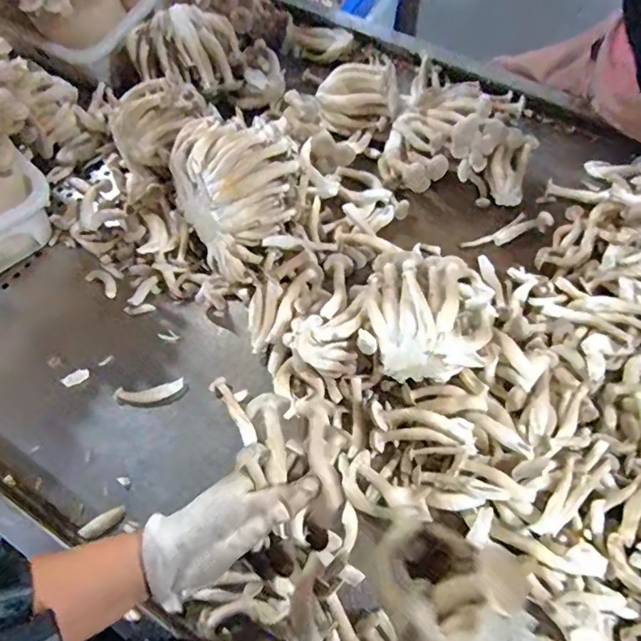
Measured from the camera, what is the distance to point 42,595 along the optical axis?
32.8 cm

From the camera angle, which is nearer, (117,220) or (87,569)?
(87,569)

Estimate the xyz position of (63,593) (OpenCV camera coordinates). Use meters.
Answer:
(-0.168, 0.179, 0.333)

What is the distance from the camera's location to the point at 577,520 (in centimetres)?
52.0

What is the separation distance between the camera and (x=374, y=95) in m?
0.733

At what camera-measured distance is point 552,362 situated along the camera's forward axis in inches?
22.85

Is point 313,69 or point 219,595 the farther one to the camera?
point 313,69

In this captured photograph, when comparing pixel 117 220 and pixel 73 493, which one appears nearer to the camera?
pixel 73 493

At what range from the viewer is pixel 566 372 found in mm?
571

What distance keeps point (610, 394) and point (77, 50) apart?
85.9 centimetres

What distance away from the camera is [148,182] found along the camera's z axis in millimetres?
681

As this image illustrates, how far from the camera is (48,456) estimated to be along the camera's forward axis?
58.8 centimetres

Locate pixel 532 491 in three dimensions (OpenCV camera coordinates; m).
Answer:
(0.215, 0.174, 0.516)

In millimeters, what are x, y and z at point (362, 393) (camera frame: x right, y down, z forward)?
(48, 85, 590)

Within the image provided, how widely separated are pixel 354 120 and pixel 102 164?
389 mm

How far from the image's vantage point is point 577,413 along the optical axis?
542 mm

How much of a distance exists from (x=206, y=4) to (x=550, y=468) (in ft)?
2.654

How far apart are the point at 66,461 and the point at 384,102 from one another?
24.82 inches

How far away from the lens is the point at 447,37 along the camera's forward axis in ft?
5.157

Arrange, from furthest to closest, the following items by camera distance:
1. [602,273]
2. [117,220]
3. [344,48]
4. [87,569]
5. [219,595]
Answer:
[344,48]
[117,220]
[602,273]
[219,595]
[87,569]

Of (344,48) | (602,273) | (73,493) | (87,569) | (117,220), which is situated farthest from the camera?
(344,48)

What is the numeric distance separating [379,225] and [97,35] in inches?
20.25

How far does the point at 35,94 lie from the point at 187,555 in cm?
71.6
